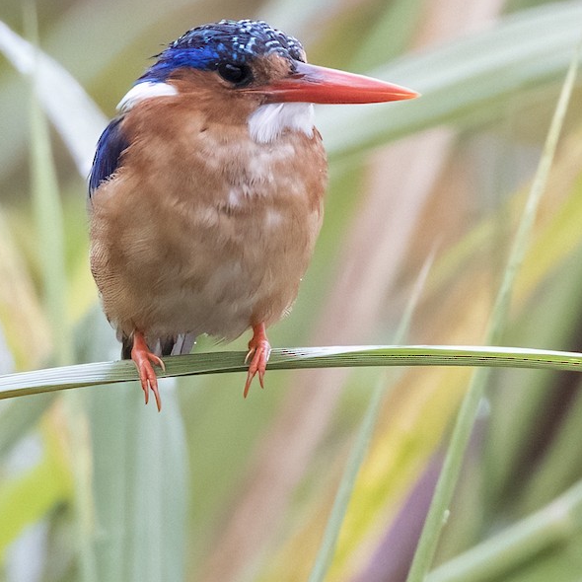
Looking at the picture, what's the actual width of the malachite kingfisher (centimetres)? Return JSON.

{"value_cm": 4.7}

